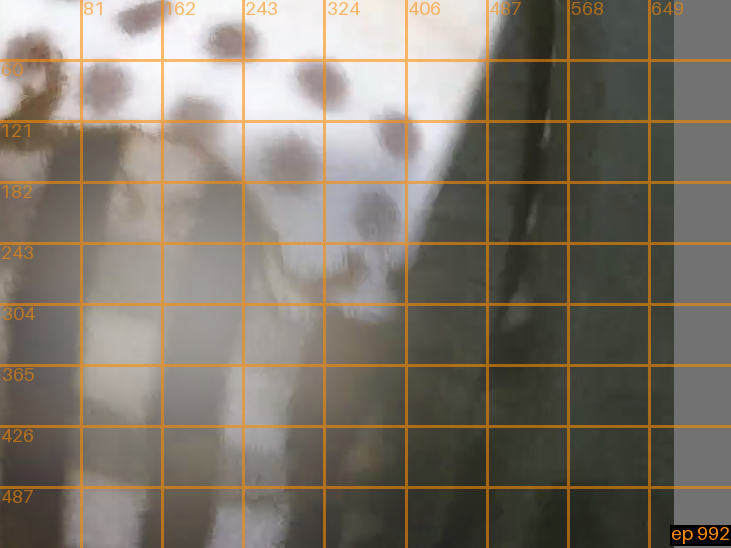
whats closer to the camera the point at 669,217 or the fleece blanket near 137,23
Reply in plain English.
It looks like the fleece blanket near 137,23 is nearer.
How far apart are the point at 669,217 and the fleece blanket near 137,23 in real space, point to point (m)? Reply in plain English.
0.169 meters
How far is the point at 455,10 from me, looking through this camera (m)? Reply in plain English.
Depth: 0.144 meters.
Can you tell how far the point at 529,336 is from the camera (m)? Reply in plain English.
Somewhere near 0.139 meters.
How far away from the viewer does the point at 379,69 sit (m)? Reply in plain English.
About 0.133 meters from the camera.
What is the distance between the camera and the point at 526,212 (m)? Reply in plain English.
Maybe 0.146 meters.
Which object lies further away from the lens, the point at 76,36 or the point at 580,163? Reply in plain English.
the point at 580,163
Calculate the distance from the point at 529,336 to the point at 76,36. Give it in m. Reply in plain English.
Roughly 0.142 meters.
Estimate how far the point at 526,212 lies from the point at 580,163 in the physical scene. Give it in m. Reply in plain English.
It's about 0.025 meters.
